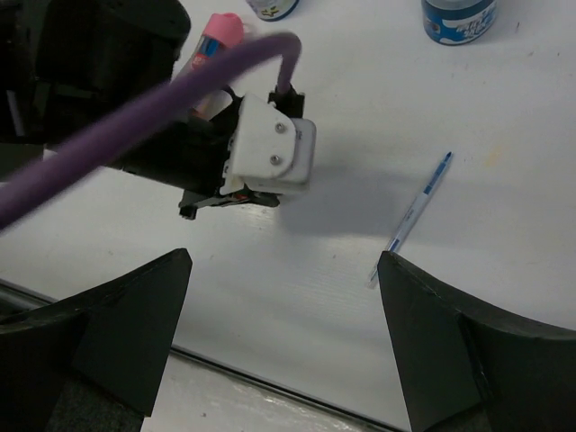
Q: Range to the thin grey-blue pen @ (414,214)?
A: It's roughly 323 millimetres from the lens.
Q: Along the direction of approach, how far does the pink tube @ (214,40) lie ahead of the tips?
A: Looks like 327 millimetres.
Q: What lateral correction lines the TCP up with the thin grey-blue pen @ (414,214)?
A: It's 114 millimetres to the right.
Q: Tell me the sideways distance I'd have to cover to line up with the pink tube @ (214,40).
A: My estimate is 89 millimetres to the left.
